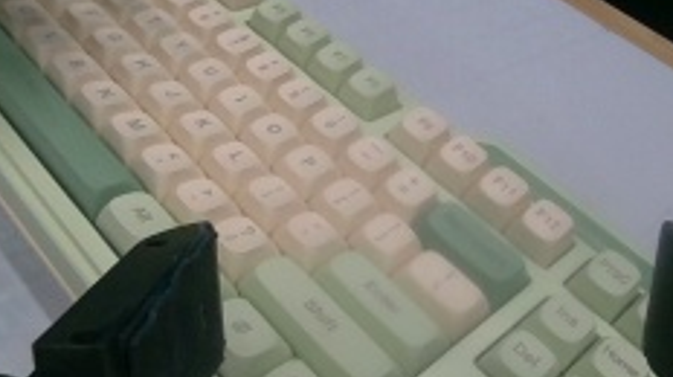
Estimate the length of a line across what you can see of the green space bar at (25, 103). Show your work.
Physical size ~ 1.6 cm
Endpoints: (9, 118), (47, 85)
Apparent size = sqrt((47 - 9)**2 + (118 - 85)**2) = 50 px
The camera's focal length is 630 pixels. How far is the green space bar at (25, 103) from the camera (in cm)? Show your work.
Distance = focal length * physical size / apparent size = 630 * 1.6 / 50 = 20.2 cm
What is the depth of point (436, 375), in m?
0.17
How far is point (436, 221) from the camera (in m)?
0.20
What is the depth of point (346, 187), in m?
0.20
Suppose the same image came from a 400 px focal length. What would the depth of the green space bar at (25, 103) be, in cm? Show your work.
Distance = focal length * physical size / apparent size = 400 * 1.6 / 50 = 12.8 cm
